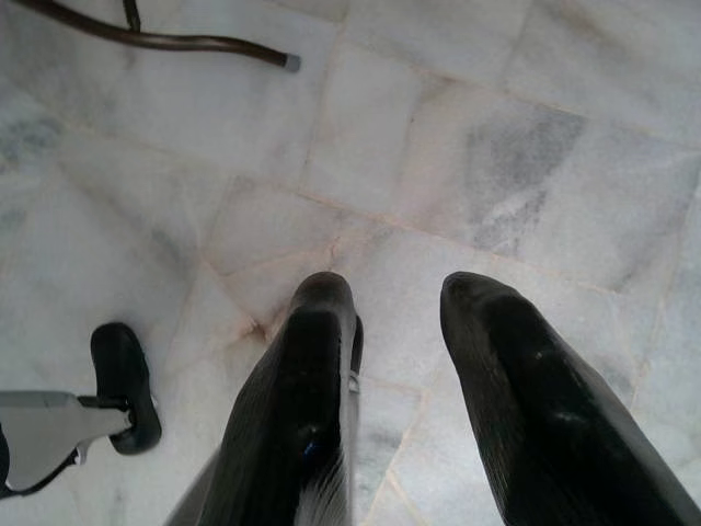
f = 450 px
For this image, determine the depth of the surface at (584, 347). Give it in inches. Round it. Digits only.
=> 25
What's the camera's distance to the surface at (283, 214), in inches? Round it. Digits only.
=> 26
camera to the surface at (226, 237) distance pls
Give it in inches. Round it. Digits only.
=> 27
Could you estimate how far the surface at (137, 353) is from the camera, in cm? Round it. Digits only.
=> 65
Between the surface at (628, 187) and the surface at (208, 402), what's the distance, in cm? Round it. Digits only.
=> 70
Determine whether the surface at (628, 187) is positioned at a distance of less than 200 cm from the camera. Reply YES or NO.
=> YES
